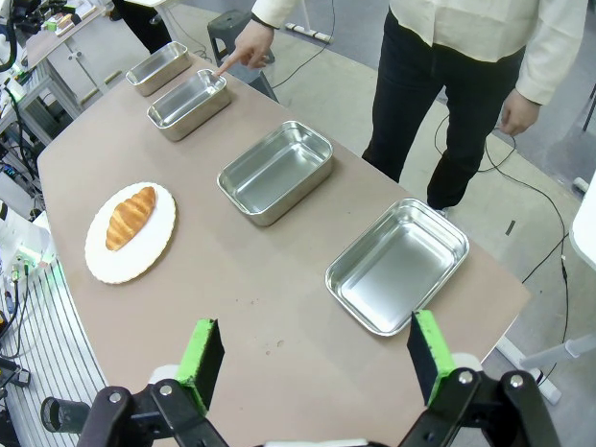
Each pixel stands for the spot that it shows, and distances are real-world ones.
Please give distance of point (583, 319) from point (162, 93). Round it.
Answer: In the real scene, point (583, 319) and point (162, 93) are separated by 1.73 m, point to point.
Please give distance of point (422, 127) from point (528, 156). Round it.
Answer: In the real scene, point (422, 127) and point (528, 156) are separated by 0.60 m, point to point.
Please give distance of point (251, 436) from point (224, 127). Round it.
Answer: In the real scene, point (251, 436) and point (224, 127) are separated by 0.60 m, point to point.
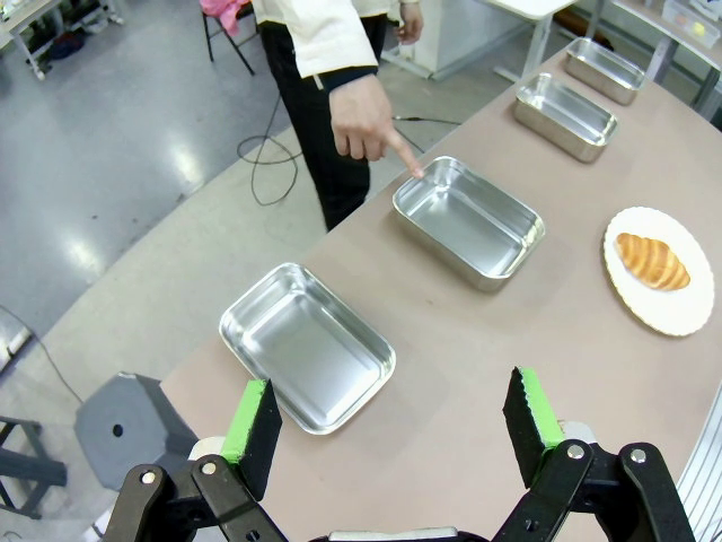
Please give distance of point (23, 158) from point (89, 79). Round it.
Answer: In the real scene, point (23, 158) and point (89, 79) are separated by 0.81 m, point to point.
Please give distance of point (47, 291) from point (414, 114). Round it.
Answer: In the real scene, point (47, 291) and point (414, 114) are separated by 1.99 m, point to point.
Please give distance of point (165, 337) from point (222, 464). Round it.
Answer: In the real scene, point (165, 337) and point (222, 464) are separated by 1.53 m, point to point.
